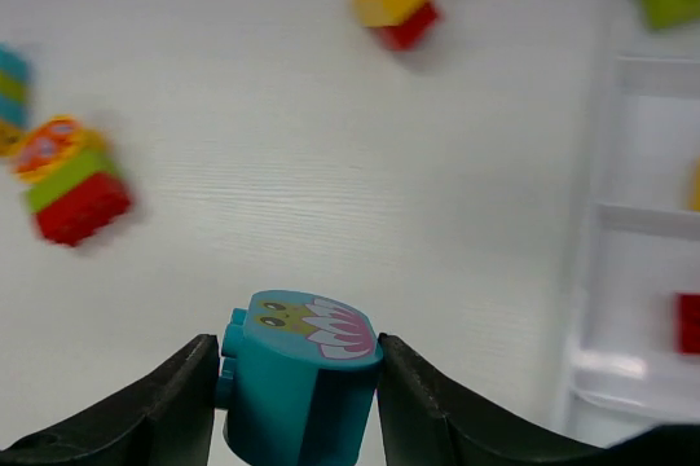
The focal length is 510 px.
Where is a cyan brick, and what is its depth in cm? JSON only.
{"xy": [300, 401], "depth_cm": 11.9}
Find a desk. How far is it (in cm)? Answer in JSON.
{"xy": [274, 161], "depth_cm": 34.8}
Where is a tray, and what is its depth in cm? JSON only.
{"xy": [630, 212], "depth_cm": 26.9}
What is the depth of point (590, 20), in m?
0.30
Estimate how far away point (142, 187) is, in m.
0.37
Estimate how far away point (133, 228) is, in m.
0.37
